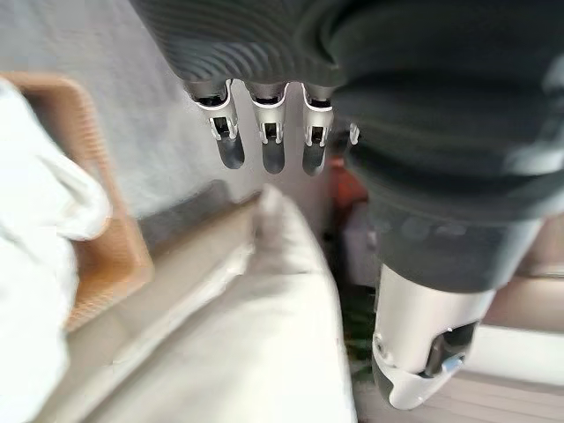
Estimate the camera's range to the surface at (x=188, y=350). I need it in centimetres. Just the number.
40.7
which is deeper the surface at (x=464, y=299) or the surface at (x=144, y=112)
surface at (x=144, y=112)
Next: depth of the surface at (x=413, y=287) minus depth of the surface at (x=267, y=33). I need it in centimetres. Just the number.
4.0
Which is the more distant of the surface at (x=200, y=287) and the surface at (x=266, y=151)?
surface at (x=200, y=287)
How far is the surface at (x=266, y=151) located from the surface at (x=413, y=287), in centimetres? Just the number.
10.6
